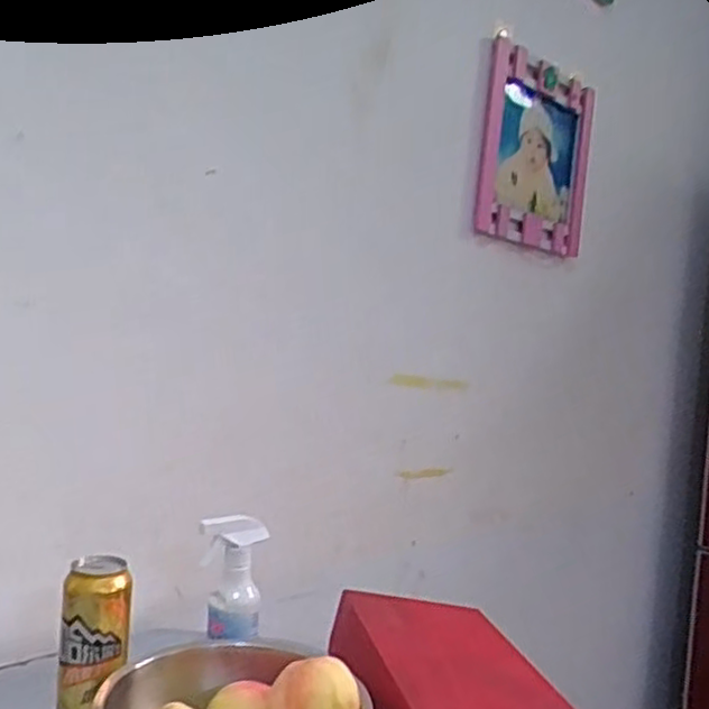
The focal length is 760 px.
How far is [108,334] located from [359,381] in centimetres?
44.7

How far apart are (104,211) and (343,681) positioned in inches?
24.66

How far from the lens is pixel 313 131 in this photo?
1.16m

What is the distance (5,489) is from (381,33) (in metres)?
0.83

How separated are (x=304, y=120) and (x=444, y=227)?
0.35 metres

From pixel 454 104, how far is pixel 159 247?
61.4cm

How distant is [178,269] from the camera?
105.2 centimetres

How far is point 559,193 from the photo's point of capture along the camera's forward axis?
5.132 ft

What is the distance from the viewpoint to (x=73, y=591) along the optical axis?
73.5cm

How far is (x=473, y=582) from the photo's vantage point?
192.2cm

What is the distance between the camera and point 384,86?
120.9 cm

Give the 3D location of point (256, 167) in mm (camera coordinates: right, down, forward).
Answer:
(-144, -274, 1107)

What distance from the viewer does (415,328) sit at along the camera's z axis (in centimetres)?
136.4

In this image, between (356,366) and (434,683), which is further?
(356,366)

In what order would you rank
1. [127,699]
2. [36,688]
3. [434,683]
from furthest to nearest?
1. [36,688]
2. [434,683]
3. [127,699]

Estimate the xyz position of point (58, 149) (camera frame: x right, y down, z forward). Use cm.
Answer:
(-34.9, -24.2, 89.2)

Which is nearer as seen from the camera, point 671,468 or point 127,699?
point 127,699

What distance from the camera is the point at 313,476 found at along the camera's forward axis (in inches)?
49.15

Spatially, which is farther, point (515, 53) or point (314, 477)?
point (515, 53)

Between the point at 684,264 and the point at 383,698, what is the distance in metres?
1.70

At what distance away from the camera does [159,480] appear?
3.469 ft

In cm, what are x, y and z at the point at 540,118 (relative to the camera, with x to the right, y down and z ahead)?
(36.3, -46.1, 147.5)

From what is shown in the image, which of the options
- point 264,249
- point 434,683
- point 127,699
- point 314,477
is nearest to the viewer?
point 127,699
